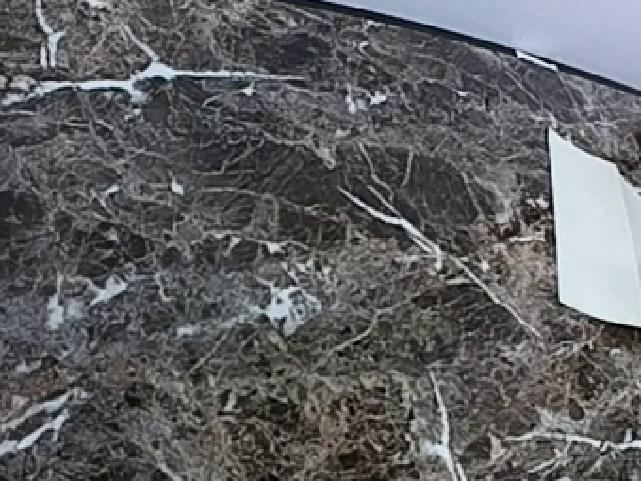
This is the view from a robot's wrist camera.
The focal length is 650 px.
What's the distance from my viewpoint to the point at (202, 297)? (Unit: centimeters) 31.6 cm
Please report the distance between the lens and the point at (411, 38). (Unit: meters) 0.523 m
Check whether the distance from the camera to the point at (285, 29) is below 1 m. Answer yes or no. yes
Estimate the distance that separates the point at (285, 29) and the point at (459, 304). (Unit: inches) 9.0 in
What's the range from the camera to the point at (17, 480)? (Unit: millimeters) 233 mm
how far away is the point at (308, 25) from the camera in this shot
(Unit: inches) 18.3 in
